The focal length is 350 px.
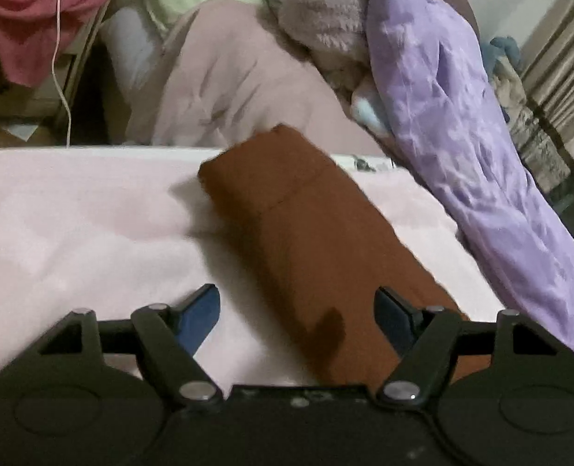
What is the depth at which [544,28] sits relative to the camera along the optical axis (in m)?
1.575

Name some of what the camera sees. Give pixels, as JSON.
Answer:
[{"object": "pale pink bed sheet", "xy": [61, 229]}, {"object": "crumpled lilac quilt", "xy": [456, 113]}]

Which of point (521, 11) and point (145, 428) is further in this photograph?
point (521, 11)

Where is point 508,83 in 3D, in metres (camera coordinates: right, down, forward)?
(1.393, -0.914, 1.685)

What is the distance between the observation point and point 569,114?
4.820 feet

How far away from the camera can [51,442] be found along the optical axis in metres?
0.040

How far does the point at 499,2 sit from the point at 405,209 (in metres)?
2.268

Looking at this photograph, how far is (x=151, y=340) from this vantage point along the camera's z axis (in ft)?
0.258

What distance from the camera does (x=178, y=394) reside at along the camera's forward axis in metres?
0.059

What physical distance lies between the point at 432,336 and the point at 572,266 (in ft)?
1.376

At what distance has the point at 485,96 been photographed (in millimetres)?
472

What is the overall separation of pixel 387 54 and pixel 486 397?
0.427m

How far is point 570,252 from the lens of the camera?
345 millimetres

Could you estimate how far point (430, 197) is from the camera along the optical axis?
315mm

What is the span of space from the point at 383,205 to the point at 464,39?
1.371 ft

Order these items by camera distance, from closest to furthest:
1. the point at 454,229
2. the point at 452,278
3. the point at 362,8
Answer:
1. the point at 452,278
2. the point at 454,229
3. the point at 362,8

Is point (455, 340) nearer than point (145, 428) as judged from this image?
No

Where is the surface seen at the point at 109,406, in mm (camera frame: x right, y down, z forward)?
(-33, 33, 52)
